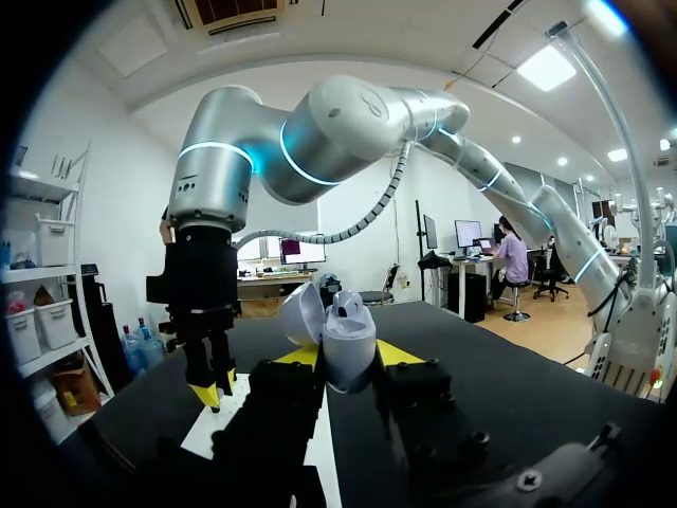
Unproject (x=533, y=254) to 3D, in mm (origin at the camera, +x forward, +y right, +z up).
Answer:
(2410, 2682, 54)

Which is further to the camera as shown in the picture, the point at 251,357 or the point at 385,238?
the point at 385,238

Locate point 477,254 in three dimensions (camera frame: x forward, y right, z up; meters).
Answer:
(2.444, 1.601, 0.046)

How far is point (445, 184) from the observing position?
3.03m

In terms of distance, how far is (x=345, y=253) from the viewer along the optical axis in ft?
9.55

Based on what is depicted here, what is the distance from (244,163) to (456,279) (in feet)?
8.69

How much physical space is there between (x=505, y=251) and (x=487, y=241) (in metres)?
0.50

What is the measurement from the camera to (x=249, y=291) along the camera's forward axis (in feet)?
8.55

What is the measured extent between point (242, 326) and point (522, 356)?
0.65 metres

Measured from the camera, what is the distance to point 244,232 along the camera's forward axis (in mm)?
2793

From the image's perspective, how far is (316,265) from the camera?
286.2 centimetres

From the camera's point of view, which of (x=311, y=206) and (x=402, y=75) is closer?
(x=402, y=75)

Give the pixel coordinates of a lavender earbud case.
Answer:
[336, 332]

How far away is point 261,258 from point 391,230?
1.79m

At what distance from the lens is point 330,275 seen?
103.97 inches

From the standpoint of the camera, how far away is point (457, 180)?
3045 millimetres

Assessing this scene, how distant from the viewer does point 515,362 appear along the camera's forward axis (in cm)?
24.1

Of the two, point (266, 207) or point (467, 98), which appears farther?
point (266, 207)
